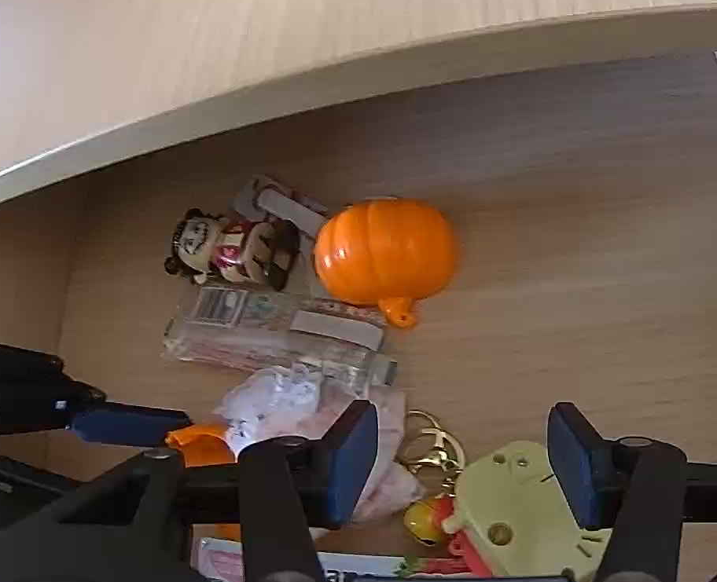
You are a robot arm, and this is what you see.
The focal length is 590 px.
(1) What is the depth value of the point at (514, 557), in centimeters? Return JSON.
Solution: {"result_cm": 17.7}
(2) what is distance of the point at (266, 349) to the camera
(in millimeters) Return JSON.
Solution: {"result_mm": 260}
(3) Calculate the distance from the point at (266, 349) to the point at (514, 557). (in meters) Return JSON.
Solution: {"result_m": 0.139}
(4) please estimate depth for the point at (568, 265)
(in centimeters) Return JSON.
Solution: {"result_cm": 22.8}
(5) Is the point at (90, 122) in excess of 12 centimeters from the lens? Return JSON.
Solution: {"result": true}
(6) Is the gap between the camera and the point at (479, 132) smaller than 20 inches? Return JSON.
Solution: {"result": true}
